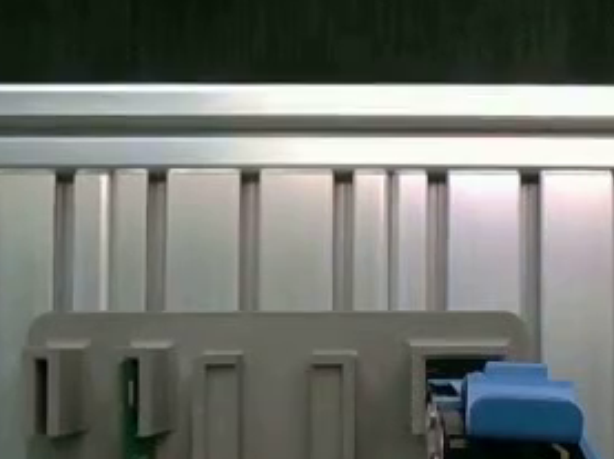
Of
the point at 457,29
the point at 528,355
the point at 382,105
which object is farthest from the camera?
the point at 457,29

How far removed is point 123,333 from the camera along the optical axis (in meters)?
0.376

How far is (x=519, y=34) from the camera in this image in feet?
3.975

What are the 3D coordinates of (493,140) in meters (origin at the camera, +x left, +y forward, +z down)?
(-0.080, 0.372, -0.038)

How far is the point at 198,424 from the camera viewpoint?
357 millimetres

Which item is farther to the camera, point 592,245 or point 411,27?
point 411,27

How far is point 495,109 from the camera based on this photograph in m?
0.373

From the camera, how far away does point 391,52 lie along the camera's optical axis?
123.1cm

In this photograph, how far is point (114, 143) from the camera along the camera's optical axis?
39.4 centimetres

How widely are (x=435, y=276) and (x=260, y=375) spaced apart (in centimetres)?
8.4

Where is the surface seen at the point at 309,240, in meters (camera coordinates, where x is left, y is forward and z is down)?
(-0.002, 0.377, 0.005)

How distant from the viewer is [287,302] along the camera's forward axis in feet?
1.227

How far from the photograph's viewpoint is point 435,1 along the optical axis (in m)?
1.232

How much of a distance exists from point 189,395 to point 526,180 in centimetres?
16.7

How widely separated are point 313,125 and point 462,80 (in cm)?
86.8

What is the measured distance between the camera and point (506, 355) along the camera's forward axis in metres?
0.352

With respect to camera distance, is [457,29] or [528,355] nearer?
[528,355]

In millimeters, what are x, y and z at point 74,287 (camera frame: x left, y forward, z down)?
(96, 387, 25)

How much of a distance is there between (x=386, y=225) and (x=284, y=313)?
5.7 cm

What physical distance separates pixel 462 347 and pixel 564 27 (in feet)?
3.151

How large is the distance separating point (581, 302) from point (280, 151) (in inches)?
5.63

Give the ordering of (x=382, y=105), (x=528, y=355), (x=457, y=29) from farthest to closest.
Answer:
(x=457, y=29), (x=382, y=105), (x=528, y=355)
